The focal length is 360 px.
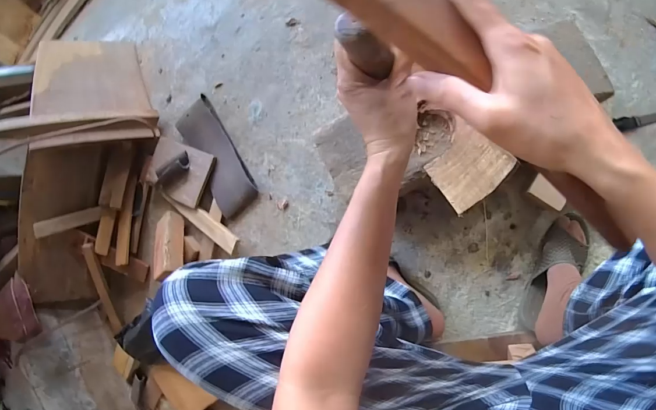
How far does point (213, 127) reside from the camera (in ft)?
2.529

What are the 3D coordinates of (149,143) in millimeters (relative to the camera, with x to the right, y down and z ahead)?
(-467, -170, 833)

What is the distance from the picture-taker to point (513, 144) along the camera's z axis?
17.7cm

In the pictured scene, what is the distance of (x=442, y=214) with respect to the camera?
0.626 m

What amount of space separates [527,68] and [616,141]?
0.067 m

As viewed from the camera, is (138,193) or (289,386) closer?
(289,386)

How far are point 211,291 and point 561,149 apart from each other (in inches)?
12.80

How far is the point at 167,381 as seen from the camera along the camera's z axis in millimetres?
757

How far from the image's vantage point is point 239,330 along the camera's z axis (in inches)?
12.87

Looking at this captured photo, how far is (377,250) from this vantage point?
0.302 m

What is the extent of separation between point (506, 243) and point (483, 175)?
195 mm

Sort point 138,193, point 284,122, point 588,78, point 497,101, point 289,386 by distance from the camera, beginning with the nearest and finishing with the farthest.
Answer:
point 497,101 → point 289,386 → point 588,78 → point 284,122 → point 138,193

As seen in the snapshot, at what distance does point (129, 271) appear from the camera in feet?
2.766

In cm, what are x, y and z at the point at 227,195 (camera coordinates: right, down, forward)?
(-21.5, -2.5, 74.6)

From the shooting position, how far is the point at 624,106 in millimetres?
498

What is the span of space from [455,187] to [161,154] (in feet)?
2.239

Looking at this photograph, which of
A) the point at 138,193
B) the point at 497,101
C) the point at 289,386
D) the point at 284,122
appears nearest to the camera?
the point at 497,101

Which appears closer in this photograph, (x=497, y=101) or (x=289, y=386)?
(x=497, y=101)

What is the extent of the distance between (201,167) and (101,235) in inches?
14.19

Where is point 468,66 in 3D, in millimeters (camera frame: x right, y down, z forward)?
(77, -85, 190)

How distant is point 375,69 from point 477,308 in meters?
0.490

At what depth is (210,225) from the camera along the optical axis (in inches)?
29.75

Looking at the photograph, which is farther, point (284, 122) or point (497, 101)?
point (284, 122)
